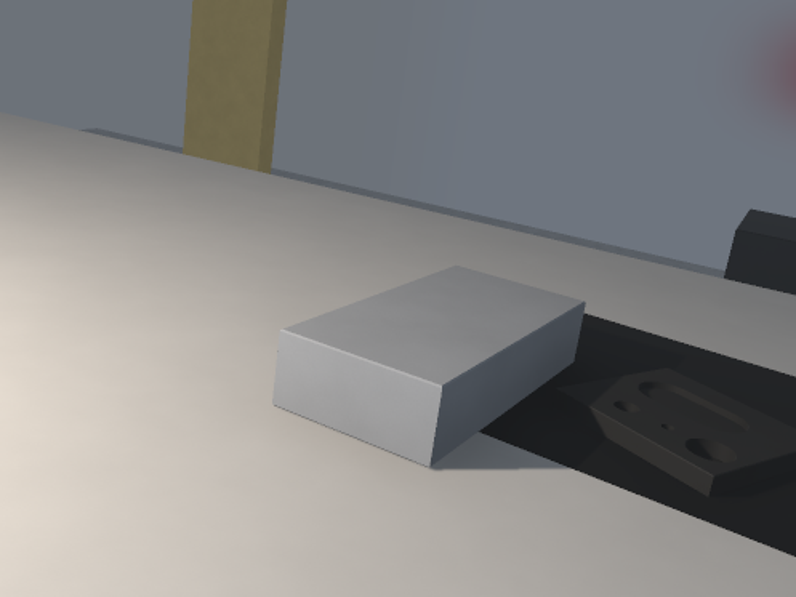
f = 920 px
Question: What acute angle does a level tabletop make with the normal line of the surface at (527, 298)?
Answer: 90°.

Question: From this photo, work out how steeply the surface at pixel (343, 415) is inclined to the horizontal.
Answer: 90°.

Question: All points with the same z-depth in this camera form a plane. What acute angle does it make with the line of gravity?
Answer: 18°.

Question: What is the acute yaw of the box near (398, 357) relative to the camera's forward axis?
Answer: 28°.

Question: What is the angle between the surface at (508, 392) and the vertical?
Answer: 0°.

